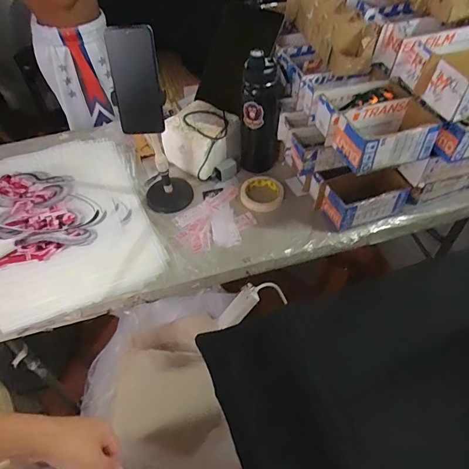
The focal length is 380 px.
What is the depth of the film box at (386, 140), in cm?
69.6
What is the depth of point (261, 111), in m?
0.82
